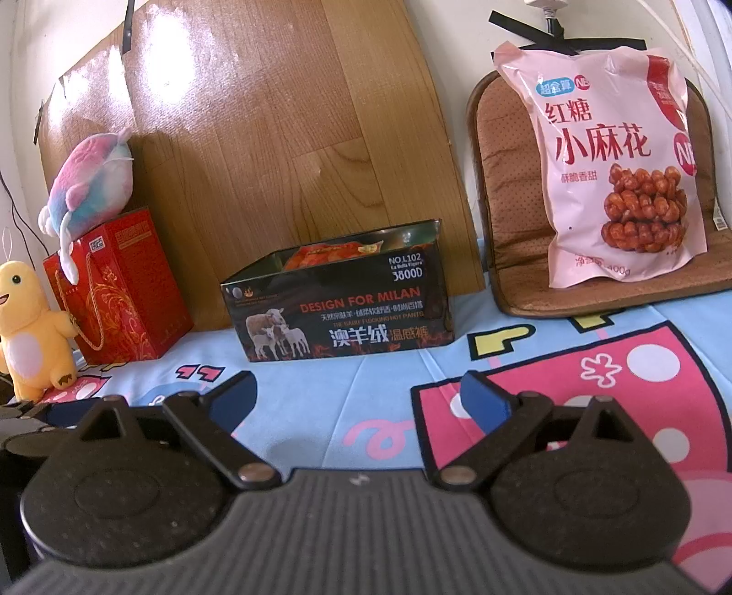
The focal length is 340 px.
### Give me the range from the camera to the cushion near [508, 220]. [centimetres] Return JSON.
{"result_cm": 33.4}

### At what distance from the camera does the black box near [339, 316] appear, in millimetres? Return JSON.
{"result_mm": 269}

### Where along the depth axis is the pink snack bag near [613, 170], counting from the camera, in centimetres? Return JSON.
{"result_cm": 20.9}

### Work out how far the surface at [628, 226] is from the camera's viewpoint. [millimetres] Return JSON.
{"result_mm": 220}

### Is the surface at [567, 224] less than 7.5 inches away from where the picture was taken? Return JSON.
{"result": false}

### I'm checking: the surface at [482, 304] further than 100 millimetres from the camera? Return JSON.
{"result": true}

